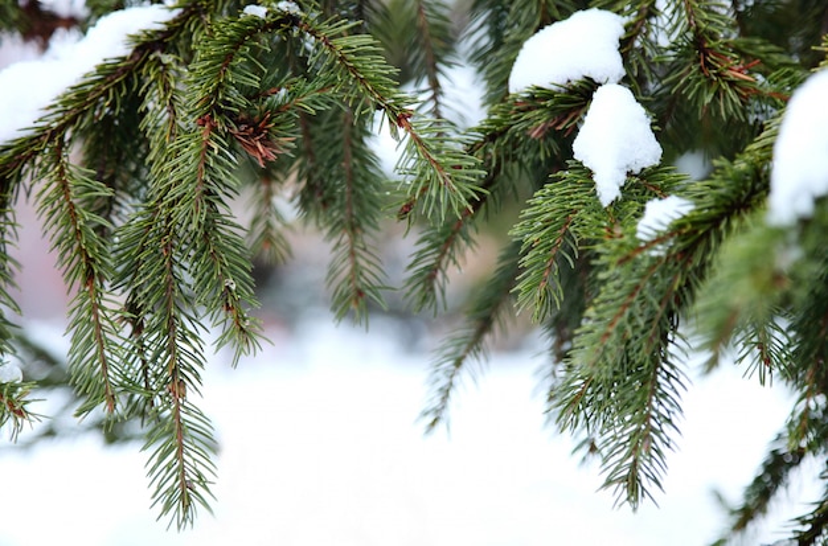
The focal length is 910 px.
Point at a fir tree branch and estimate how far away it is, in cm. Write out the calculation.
Position in the image: (85, 278)
Opposite edges: (61, 140), (106, 410)
Apparent size = √((106 - 61)² + (410 - 140)²) = 274 px
Real size ≈ 13.5 cm
Distance from the camera = focal length × real size / apparent size = 910 × 13.5 / 274 = 44.8 cm
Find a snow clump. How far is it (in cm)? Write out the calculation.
Position in the image: (615, 140)
Opposite edges: (609, 204), (618, 85)
Apparent size = √((618 - 609)² + (204 - 85)²) = 119 px
Real size ≈ 5.7 cm
Distance from the camera = focal length × real size / apparent size = 910 × 5.7 / 119 = 43.6 cm
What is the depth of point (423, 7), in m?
0.601
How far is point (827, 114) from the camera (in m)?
0.340
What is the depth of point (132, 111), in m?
0.544
